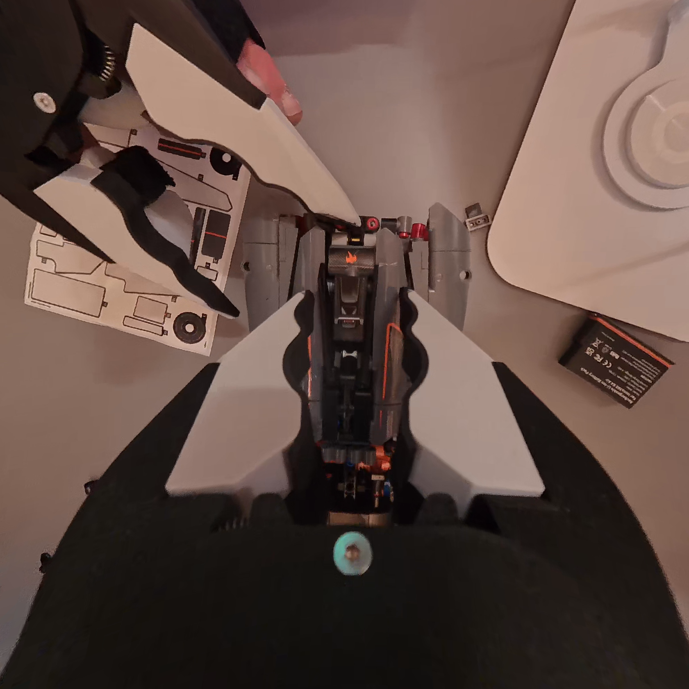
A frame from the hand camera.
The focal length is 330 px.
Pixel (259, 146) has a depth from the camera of 5 in.
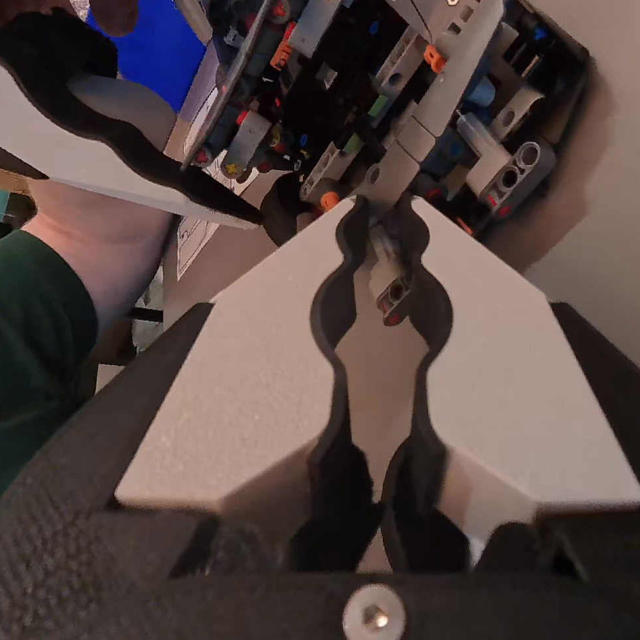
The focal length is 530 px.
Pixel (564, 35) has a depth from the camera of 5 in.
